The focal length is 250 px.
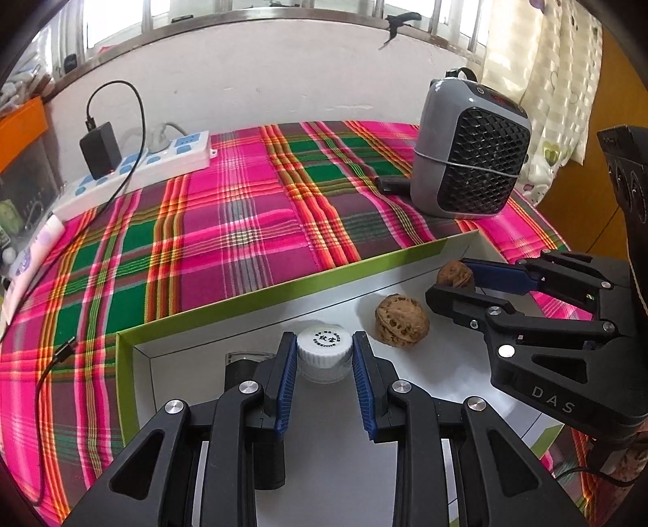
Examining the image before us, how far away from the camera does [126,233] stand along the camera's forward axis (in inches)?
7.18

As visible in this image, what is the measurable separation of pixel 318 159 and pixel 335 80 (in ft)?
0.806

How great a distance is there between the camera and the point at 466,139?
14.7cm

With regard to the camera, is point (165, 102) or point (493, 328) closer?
point (493, 328)

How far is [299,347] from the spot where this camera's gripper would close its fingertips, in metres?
0.023

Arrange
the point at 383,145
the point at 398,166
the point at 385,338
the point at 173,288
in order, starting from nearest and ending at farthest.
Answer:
1. the point at 385,338
2. the point at 173,288
3. the point at 398,166
4. the point at 383,145

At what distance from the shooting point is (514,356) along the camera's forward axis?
70mm

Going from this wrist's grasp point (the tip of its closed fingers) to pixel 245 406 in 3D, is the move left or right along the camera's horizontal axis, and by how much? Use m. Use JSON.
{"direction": "left", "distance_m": 0.025}

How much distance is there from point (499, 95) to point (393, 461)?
0.269 meters

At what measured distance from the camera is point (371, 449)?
0.102 meters

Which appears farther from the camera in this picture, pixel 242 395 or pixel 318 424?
pixel 318 424

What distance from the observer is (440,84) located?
132 millimetres

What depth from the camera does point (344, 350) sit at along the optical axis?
10.9 cm

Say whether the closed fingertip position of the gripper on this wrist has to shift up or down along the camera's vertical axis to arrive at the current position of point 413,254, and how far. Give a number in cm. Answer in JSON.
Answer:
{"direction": "up", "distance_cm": 4.7}

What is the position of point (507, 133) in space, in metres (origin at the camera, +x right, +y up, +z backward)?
(0.152, 0.116, -0.138)

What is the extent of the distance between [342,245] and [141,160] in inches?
10.68

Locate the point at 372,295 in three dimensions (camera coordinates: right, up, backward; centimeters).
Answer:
(3.1, -1.3, -15.6)

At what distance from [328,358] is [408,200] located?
182 mm

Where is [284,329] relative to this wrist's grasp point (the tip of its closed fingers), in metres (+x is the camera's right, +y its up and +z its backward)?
(-0.022, 0.004, -0.009)

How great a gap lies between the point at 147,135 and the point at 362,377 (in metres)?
0.495

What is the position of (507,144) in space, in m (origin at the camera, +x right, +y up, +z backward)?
(0.156, 0.111, -0.146)

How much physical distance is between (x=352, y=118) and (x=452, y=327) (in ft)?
1.502

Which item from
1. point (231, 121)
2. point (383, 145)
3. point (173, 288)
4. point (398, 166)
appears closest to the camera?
point (173, 288)

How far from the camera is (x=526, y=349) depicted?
0.070 metres

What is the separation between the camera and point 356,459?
0.099 meters

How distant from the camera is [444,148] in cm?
15.7

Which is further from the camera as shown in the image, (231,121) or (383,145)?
(231,121)
